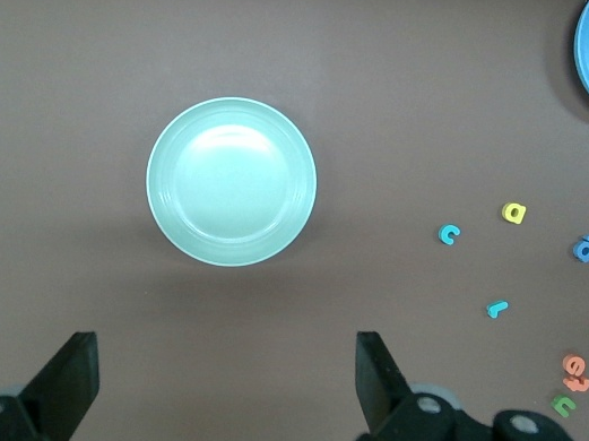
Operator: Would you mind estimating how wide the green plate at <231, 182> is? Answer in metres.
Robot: 0.199 m
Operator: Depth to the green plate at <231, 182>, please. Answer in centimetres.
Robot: 52.8 cm
